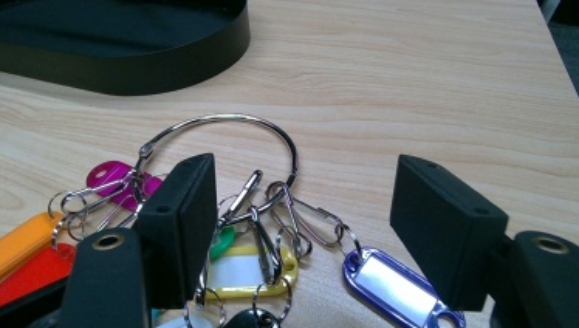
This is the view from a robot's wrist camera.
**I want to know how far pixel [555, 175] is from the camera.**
Its depth is about 175 mm.

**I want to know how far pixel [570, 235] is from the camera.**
Its depth is about 150 mm.

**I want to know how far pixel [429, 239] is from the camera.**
Its depth is about 84 mm.

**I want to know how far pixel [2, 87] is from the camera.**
Its depth is about 239 mm.

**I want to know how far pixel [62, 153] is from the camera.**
Its depth is about 190 mm.

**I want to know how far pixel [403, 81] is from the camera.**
Its depth is about 235 mm.

